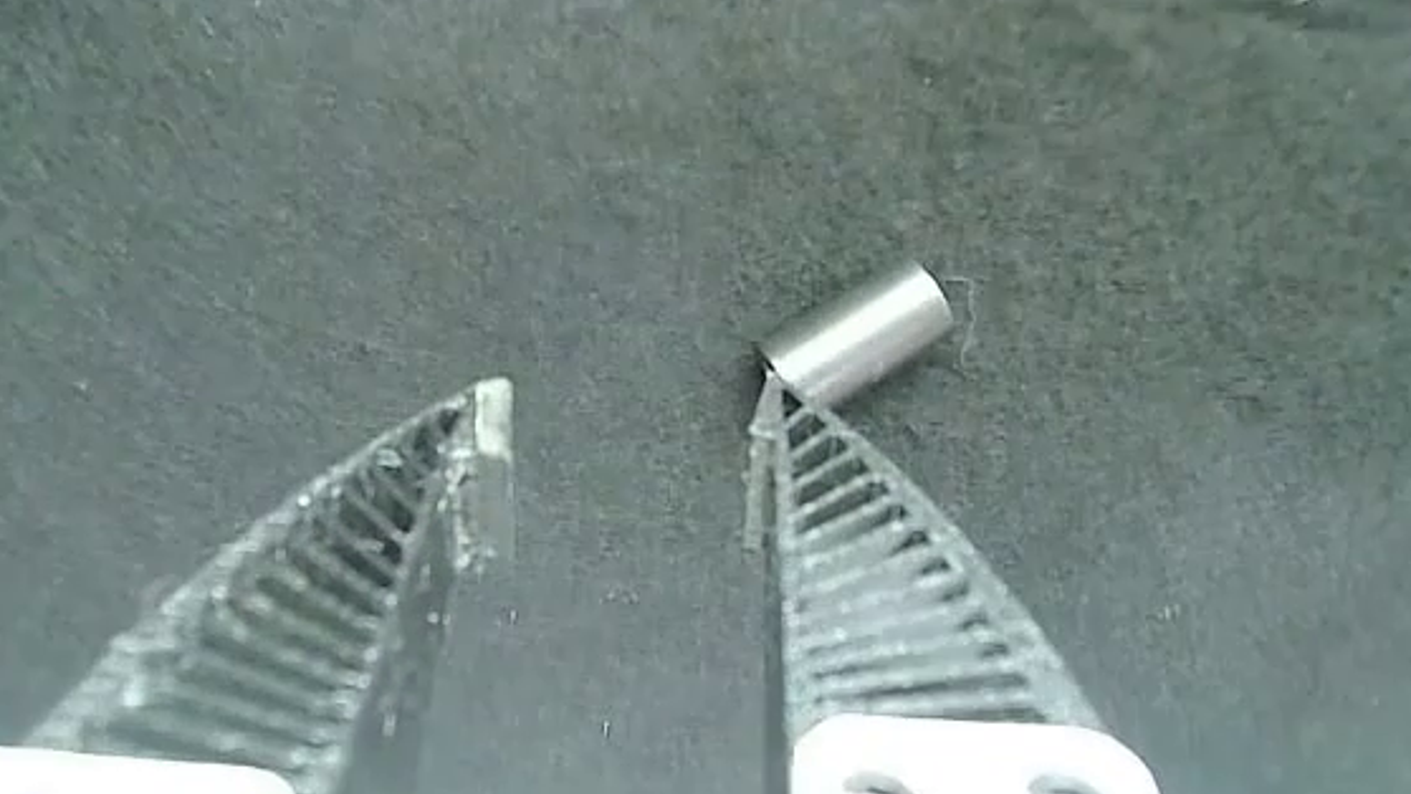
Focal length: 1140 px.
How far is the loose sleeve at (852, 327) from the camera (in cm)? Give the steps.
True size ≈ 1.6 cm
Endpoints: (838, 300), (880, 378)
Size in pixels = sqrt((880 - 838)^2 + (378 - 300)^2) = 89 px
Distance from the camera = focal length * true size / size in pixels = 1140 * 1.6 / 89 = 20.5 cm
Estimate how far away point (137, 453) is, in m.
0.21
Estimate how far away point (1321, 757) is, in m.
0.24
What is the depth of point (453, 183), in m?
0.21
